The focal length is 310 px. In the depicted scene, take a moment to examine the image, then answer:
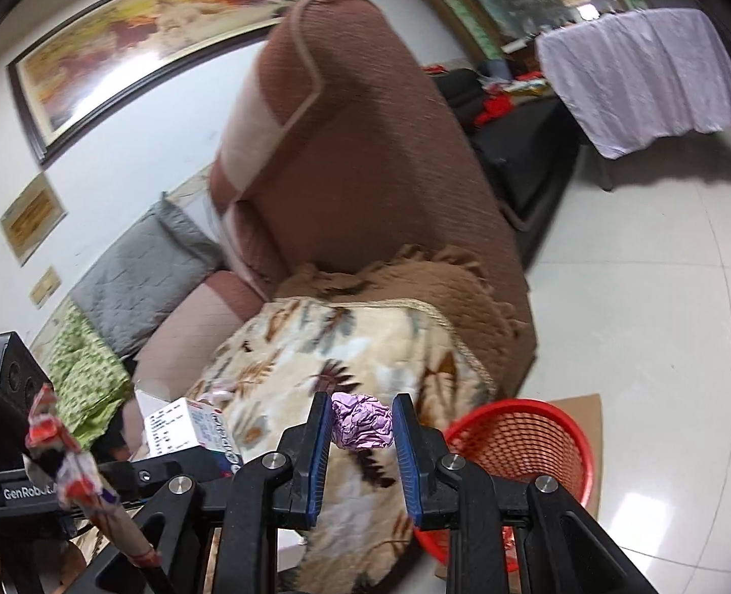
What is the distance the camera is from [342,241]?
699 mm

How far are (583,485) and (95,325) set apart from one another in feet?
4.31

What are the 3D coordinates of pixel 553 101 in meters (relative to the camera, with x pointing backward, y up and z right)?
(-1.287, 1.151, 1.077)

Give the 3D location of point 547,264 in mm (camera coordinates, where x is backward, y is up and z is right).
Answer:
(-979, 126, 651)

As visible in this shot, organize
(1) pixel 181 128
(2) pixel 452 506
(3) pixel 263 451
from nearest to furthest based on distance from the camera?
(2) pixel 452 506
(3) pixel 263 451
(1) pixel 181 128

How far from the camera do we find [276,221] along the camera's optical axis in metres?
0.93

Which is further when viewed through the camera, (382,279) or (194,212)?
(194,212)

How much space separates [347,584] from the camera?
301mm

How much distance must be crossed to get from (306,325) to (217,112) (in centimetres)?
123.2

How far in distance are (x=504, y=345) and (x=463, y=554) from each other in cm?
45.3

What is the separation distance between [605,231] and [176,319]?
5.221 feet

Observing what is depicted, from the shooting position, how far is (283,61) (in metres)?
0.38

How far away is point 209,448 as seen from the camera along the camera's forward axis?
13.6 centimetres

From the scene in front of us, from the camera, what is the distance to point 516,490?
0.07m

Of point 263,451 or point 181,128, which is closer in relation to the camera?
point 263,451

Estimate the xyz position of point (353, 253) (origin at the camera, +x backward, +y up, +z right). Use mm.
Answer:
(-693, 97, -26)

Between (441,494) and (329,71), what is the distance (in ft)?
1.61

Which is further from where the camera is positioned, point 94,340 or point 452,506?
point 94,340

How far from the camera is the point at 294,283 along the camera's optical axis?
922mm

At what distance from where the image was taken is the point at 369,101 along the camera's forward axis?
0.41 meters

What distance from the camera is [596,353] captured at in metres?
0.60

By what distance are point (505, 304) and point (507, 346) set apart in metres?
0.07

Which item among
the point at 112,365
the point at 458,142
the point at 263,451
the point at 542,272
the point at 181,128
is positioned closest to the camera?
the point at 263,451
